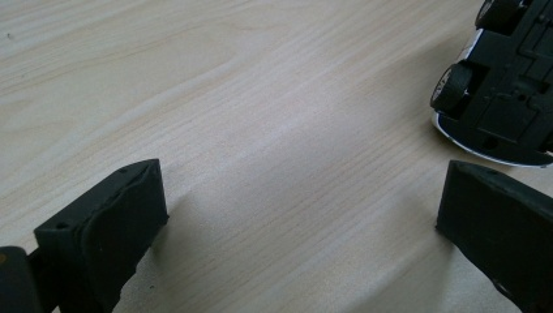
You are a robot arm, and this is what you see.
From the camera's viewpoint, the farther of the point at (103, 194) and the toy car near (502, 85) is the toy car near (502, 85).
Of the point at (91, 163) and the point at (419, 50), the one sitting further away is the point at (419, 50).
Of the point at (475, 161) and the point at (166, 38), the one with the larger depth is the point at (166, 38).
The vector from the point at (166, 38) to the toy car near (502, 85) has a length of 13.9 centimeters.
